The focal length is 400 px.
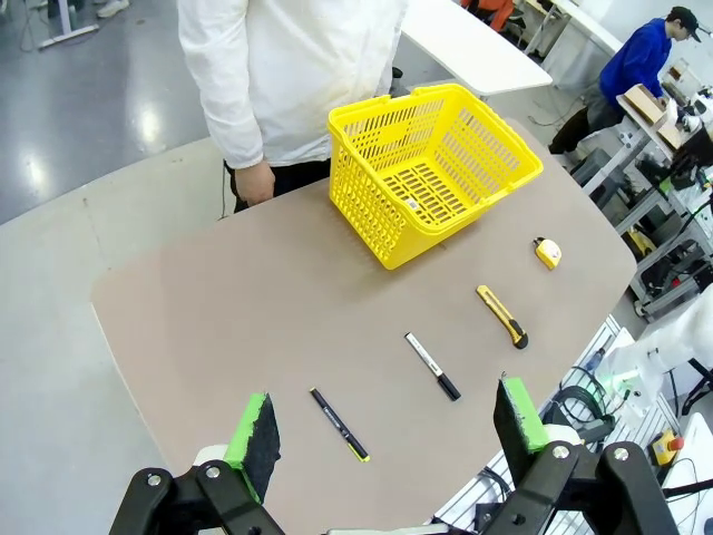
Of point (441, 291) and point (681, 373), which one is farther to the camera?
point (681, 373)

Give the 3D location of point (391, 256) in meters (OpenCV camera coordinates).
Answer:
(0.059, -0.025, 0.651)

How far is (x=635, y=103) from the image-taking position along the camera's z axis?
5.336 feet

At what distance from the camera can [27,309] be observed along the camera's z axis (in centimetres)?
123.3

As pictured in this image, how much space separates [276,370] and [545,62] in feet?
13.105

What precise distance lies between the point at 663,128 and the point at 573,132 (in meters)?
0.826

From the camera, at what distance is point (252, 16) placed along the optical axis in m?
0.517

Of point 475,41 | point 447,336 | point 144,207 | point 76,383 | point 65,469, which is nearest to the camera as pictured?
point 447,336

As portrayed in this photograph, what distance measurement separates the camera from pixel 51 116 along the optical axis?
1695mm

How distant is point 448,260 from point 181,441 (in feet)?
1.856

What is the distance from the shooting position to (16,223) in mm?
1371

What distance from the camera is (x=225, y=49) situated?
0.510 metres

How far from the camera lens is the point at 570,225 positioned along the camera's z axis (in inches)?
36.86

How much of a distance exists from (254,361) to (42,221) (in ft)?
5.113

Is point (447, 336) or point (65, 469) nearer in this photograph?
point (447, 336)

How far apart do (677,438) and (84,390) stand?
6.294ft

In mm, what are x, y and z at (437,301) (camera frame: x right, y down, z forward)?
(147, 52, 712)

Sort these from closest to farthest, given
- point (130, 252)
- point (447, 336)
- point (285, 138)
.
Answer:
point (447, 336), point (285, 138), point (130, 252)

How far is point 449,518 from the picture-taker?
0.666m

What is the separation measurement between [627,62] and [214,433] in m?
2.574

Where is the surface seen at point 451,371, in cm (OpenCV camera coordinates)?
(16.3, 16.7, 65.5)

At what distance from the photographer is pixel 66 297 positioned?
1316 mm
